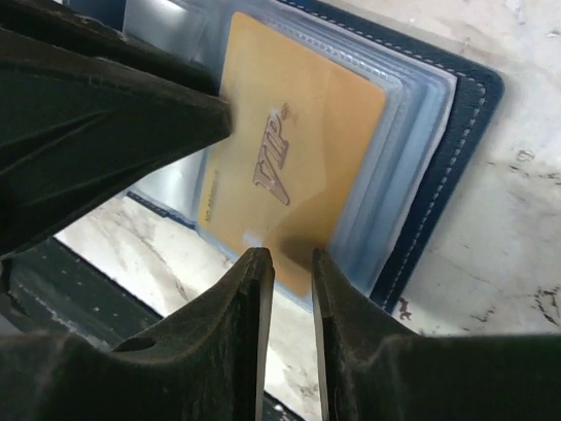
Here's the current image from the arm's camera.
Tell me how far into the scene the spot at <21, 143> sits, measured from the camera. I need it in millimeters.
About 118 millimeters
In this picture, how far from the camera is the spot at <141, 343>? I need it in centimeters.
About 8 centimeters
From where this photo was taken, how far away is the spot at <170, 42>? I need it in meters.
About 0.15 meters
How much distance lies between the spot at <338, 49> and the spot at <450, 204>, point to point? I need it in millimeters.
About 55 millimeters
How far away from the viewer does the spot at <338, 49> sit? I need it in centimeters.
About 12 centimeters
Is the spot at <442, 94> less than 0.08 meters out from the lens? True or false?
False
